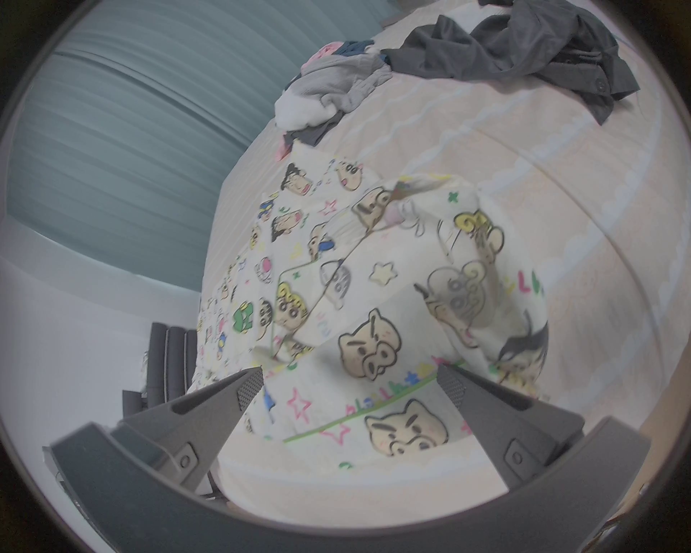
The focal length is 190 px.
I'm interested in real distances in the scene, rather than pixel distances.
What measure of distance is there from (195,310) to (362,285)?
2.293m

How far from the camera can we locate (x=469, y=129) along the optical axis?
134 millimetres

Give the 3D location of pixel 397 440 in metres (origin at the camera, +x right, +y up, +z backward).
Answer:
(0.035, -0.108, -0.096)

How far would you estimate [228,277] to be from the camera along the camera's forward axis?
1.170 feet

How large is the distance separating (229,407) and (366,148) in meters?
0.289

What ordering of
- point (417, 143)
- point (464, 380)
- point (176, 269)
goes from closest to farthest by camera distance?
point (464, 380) → point (417, 143) → point (176, 269)

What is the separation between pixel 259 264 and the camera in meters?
0.277

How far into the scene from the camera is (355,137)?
0.245 meters

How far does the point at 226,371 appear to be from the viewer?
23.1 centimetres

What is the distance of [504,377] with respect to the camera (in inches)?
3.00

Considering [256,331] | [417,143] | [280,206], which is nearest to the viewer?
[417,143]

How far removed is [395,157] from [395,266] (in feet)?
0.441

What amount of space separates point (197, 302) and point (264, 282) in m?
2.198

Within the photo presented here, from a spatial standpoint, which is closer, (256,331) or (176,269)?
(256,331)

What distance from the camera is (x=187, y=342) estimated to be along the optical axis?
140.3cm

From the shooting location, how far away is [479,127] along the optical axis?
0.128 meters

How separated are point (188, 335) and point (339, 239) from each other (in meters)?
2.092

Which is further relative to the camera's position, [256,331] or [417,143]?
[256,331]

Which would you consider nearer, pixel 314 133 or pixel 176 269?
pixel 314 133

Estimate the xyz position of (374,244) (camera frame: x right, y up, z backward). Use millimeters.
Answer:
(27, 30, -168)

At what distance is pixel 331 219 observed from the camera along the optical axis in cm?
19.0

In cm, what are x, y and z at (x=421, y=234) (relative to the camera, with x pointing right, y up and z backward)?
(6.2, 3.4, -14.2)

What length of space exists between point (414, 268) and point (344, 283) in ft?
0.212
